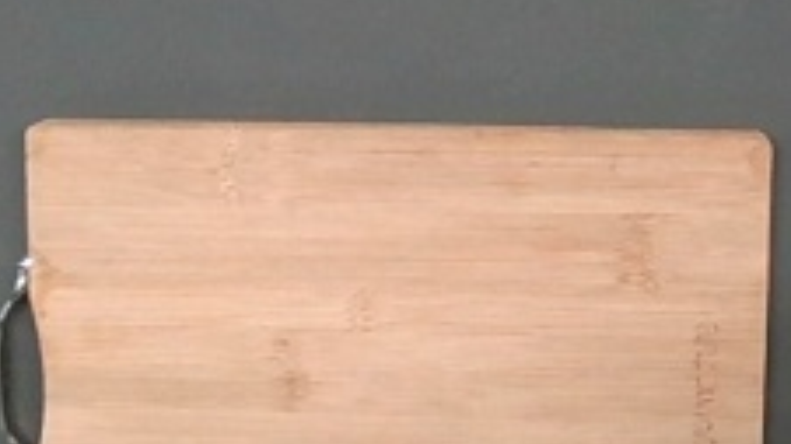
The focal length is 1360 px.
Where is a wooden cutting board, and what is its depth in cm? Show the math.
Position in the image: (404, 382)
Opposite edges: (45, 376), (759, 390)
Span in pixels = √((759 - 45)² + (390 - 376)²) = 714 px
True span ≈ 32.5 cm
Depth = focal length · true span / span in pixels = 1360 · 32.5 / 714 = 61.9 cm
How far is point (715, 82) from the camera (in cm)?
60.9
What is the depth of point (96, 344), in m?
0.616
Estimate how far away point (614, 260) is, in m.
0.605
